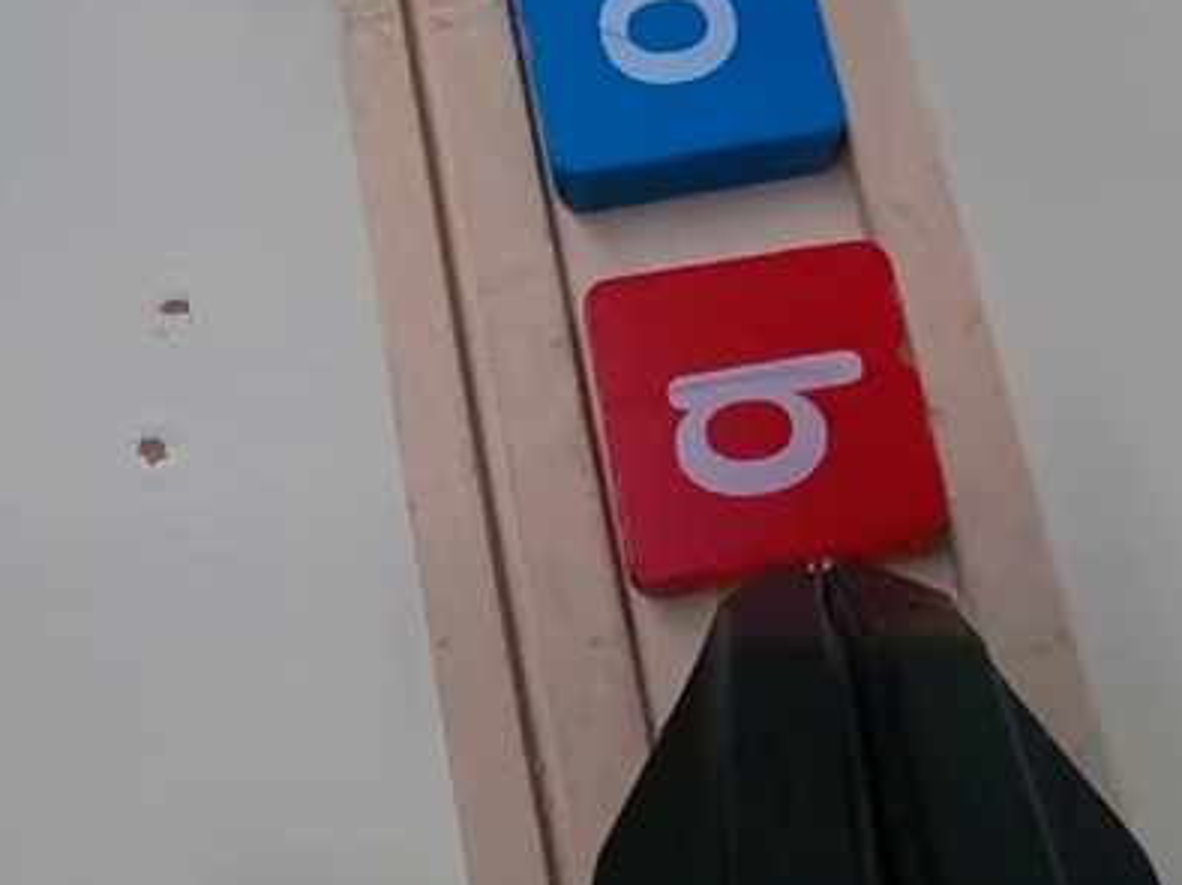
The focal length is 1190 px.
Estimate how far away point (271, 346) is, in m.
0.13
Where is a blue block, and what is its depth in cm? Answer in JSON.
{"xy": [673, 25], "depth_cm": 12.1}
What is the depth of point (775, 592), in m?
0.09
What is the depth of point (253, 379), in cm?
13.1
